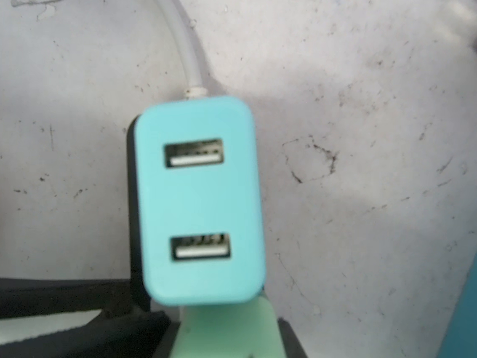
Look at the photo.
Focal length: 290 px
Prompt: Give me the range from the camera to the blue plastic power strip @ (198, 191). In cm, please. Roughly is fine.
Response: 6 cm

